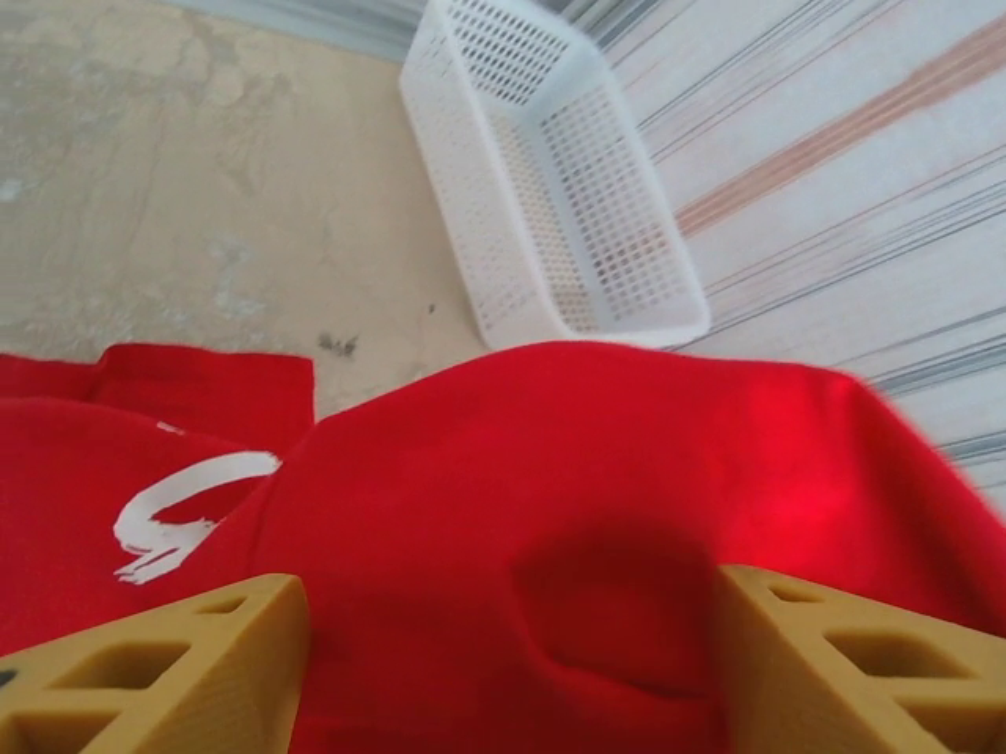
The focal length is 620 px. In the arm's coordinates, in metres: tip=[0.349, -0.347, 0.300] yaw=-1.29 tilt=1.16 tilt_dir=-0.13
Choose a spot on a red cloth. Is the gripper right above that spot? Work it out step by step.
Red cloth: at (505, 533)
Spot straight below the gripper: (501, 596)
Offset right in the picture ≈ -0.005 m
Offset up in the picture ≈ 0.008 m
Picture right, in the arm's axes = (cos(yaw), sin(yaw)) = (cos(-1.29), sin(-1.29)) = (0.277, -0.961)
Picture up, in the arm's axes = (-sin(yaw), cos(yaw)) = (0.961, 0.277)
Move = offset right * picture right + offset up * picture up = -0.005 * (0.277, -0.961) + 0.008 * (0.961, 0.277) = (0.006, 0.007) m
Target = tip + move = (0.349, -0.347) + (0.006, 0.007) = (0.355, -0.340) m
Length of the move = sqrt(0.006^2 + 0.007^2) = 0.009 m
Lined up (within 0.02 m)? 0.009 < 0.02, so yes
